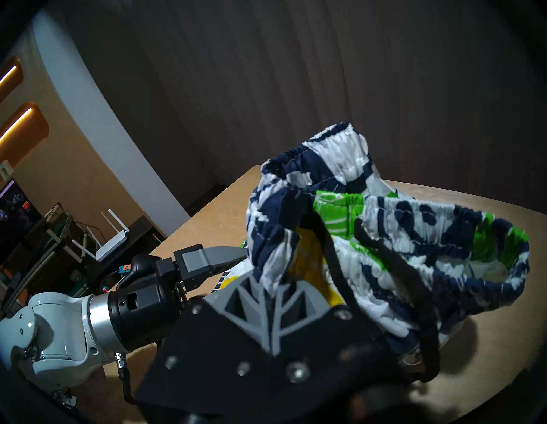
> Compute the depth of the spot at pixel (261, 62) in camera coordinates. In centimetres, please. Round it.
The camera is 96 centimetres from the spot at pixel (261, 62).
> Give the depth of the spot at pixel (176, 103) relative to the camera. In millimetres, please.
Close to 1815 millimetres.
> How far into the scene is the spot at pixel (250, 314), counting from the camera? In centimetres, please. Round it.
I'd say 8 centimetres.
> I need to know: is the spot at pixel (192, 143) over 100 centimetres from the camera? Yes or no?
yes
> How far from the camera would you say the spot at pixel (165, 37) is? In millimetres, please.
Close to 1267 millimetres.
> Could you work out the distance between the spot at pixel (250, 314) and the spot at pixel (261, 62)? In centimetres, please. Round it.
Close to 117 centimetres.
